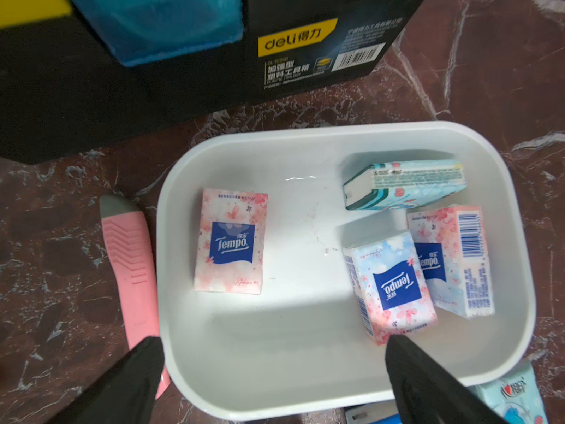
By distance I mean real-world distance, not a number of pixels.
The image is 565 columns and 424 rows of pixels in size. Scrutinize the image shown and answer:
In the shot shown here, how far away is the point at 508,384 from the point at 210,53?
0.316 metres

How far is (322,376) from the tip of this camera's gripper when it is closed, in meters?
0.093

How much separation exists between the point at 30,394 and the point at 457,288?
339 millimetres

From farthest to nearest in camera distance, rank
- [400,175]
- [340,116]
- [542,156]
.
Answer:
[542,156]
[340,116]
[400,175]

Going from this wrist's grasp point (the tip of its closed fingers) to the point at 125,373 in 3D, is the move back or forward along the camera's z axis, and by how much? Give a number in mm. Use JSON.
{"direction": "back", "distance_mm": 24}

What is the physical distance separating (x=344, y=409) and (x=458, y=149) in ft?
0.715

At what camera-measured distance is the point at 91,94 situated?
14.2cm

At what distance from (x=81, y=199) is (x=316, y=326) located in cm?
23.1

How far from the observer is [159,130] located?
211mm

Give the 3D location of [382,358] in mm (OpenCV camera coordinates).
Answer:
(74, 102, 179)

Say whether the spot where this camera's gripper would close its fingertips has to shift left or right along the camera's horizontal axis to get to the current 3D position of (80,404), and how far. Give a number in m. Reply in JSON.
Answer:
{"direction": "left", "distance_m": 0.049}

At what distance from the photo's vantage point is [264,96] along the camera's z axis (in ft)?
0.693

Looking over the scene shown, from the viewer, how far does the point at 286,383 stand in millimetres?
158

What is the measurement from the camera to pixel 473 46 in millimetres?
263

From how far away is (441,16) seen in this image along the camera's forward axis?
26.3cm

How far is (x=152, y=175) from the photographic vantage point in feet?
0.695

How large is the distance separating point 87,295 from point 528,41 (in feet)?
1.657

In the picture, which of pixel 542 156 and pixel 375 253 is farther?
pixel 542 156

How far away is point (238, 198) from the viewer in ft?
0.612

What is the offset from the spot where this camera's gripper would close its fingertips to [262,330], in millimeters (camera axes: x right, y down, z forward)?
(-14, 45, 107)

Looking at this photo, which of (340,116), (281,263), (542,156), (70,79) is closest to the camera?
(70,79)

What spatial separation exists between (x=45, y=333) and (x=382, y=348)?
0.898 ft

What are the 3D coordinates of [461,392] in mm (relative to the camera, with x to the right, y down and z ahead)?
(48, 46, 66)

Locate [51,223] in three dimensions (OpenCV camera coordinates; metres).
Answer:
(-0.201, 0.009, 0.198)

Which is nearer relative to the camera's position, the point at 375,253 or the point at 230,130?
the point at 375,253

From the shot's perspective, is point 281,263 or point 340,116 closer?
point 281,263

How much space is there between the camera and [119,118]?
17.5 centimetres
